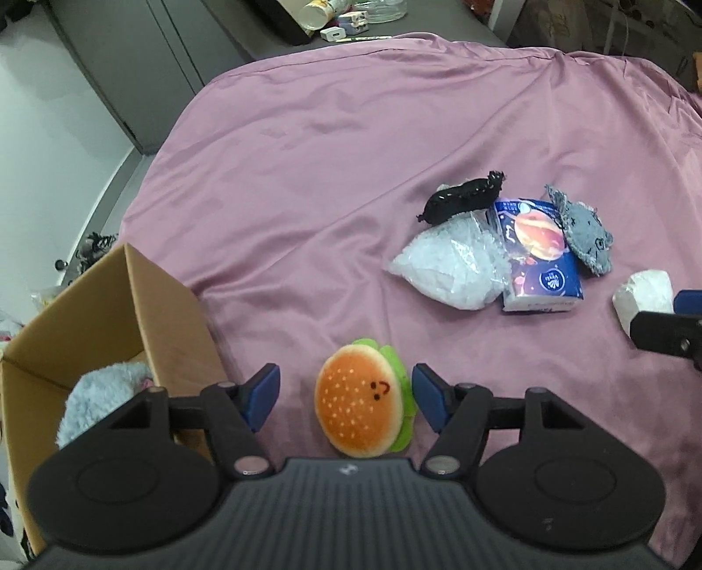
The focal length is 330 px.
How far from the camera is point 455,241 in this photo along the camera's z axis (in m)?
0.181

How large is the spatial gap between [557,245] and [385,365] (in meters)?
0.133

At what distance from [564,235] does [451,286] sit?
93mm

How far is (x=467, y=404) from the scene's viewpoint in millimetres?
86

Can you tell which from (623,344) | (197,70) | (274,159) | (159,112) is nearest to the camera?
(623,344)

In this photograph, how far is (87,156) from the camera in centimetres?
94.0

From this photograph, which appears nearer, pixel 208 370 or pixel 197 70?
pixel 208 370

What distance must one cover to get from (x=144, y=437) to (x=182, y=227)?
25.7 centimetres

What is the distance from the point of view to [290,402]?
0.193 m

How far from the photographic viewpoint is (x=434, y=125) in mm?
266

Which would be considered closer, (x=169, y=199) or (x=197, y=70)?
(x=169, y=199)

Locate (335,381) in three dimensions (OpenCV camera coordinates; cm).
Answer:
(-0.6, 4.6, 16.4)

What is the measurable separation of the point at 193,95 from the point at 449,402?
4.368ft

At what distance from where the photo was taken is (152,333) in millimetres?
133

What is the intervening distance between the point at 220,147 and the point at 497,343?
31.9 centimetres

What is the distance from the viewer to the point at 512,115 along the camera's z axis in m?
0.246

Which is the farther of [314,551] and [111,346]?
[111,346]

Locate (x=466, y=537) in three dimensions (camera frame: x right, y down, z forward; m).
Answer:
(0.019, 0.040, 0.039)

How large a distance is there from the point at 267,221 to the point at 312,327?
0.100 meters

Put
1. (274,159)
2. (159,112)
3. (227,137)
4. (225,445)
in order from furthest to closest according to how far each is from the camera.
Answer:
(159,112) → (227,137) → (274,159) → (225,445)

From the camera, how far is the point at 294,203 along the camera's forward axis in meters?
0.258

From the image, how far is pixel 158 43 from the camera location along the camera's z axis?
2.435ft

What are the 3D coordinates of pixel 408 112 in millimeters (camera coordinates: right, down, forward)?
(59, -174, 279)
